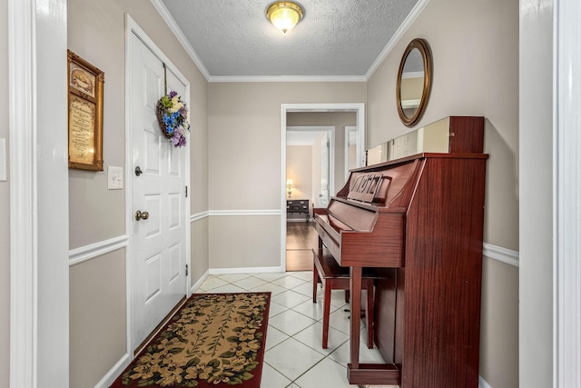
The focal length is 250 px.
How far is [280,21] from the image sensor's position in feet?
6.41

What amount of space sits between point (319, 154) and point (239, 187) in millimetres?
3876

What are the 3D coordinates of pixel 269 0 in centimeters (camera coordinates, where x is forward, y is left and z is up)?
(184, 16, 141)

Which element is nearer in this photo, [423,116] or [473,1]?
[473,1]

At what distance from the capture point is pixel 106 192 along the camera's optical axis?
1.36 metres

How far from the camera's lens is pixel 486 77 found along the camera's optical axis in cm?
127

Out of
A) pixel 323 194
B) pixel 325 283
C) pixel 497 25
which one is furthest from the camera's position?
pixel 323 194

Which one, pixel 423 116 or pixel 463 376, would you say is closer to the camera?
pixel 463 376

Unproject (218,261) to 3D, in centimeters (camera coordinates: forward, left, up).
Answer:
(317, 90, -84)

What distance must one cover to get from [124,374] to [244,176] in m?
2.18

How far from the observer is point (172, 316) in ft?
6.95

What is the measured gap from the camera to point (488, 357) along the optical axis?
4.04 ft

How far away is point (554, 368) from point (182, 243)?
2.45m

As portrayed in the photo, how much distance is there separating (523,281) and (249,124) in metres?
2.89

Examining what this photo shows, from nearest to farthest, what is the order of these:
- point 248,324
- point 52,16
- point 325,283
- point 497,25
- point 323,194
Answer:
point 52,16, point 497,25, point 325,283, point 248,324, point 323,194

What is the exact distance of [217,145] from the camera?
3158mm

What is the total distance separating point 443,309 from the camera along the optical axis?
4.08 feet

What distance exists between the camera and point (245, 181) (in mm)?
3199

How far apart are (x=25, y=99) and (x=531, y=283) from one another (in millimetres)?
1705

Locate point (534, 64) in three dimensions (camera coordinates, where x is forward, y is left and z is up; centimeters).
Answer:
(82, -79, 42)

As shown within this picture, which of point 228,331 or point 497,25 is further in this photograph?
point 228,331

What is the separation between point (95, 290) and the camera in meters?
1.28

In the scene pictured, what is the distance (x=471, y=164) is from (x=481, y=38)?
0.66 metres
